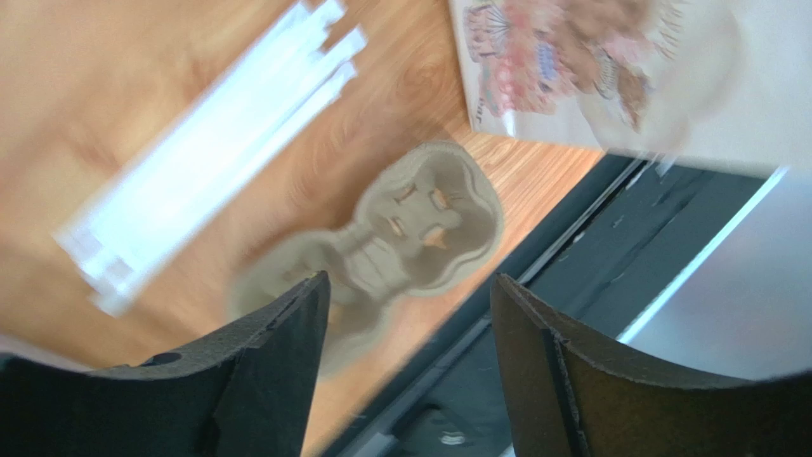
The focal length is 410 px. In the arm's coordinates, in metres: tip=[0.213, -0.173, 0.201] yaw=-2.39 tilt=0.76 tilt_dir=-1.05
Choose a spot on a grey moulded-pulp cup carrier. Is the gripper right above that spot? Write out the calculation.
Grey moulded-pulp cup carrier: at (421, 235)
Going straight down, the gripper lands at: (360, 221)
Error right in the image ~ 0.051 m
Error up in the image ~ -0.012 m
Image right, in the arm's axes = (cos(yaw), sin(yaw)) = (cos(-2.39), sin(-2.39)) = (-0.731, -0.683)
Image up, in the arm's axes = (-sin(yaw), cos(yaw)) = (0.683, -0.731)
Move = error right * image right + error up * image up = 0.051 * (-0.731, -0.683) + (-0.012) * (0.683, -0.731) = (-0.045, -0.026) m
Target = tip + move = (0.213, -0.173) + (-0.045, -0.026) = (0.168, -0.199) m
Length of the move = sqrt((-0.045)**2 + (-0.026)**2) = 0.052 m
Lined up (within 0.02 m)? 0.052 >= 0.02, so no
